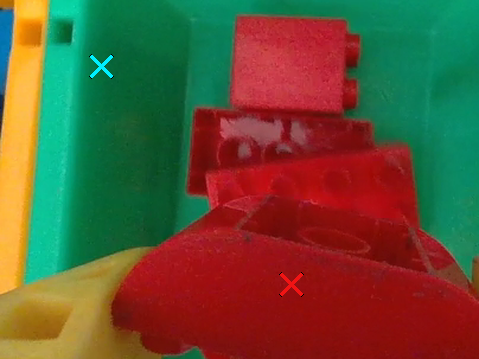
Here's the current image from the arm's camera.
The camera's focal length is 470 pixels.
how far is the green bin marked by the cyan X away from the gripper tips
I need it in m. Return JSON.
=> {"estimate_m": 0.080}
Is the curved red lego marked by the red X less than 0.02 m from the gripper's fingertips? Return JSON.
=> {"estimate": false}
